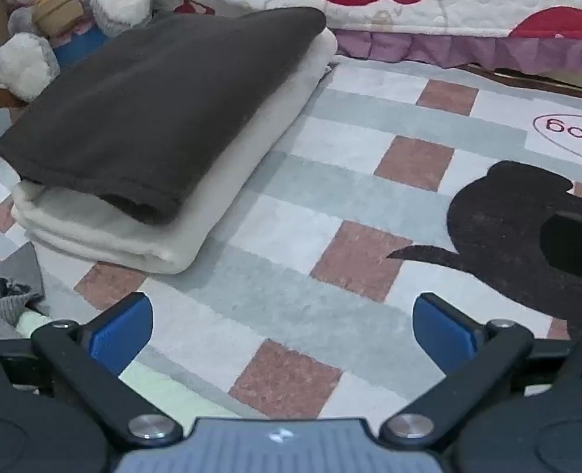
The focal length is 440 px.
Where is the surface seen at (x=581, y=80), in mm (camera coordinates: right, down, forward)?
(382, -194, 462)

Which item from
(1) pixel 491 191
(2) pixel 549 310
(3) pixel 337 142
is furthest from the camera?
(3) pixel 337 142

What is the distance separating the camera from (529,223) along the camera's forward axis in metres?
0.373

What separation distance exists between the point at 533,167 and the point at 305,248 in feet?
0.837

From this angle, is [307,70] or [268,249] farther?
[307,70]

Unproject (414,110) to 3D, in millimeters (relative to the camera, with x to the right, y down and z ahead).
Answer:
(151, -150, 509)

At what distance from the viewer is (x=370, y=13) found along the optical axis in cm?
57.7

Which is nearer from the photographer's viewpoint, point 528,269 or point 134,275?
point 528,269

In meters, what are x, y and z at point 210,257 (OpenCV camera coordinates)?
(-0.078, 0.022, 0.430)

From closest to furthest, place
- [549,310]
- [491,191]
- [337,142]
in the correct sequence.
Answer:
[549,310], [491,191], [337,142]

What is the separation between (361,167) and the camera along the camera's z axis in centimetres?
45.6

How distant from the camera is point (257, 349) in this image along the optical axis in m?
0.355

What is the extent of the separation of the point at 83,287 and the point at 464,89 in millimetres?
523

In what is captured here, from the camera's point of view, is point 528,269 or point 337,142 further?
point 337,142

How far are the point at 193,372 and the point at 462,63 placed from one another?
50.7 centimetres

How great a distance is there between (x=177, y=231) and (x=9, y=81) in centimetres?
60.0

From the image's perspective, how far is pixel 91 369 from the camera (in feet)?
0.249

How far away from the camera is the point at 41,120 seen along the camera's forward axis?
1.516 feet

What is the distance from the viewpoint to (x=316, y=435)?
6.3cm

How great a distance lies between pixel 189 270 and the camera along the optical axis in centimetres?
42.6

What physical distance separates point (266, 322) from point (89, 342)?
279 mm

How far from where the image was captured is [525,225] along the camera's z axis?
0.372 m

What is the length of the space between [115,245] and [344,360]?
0.848ft
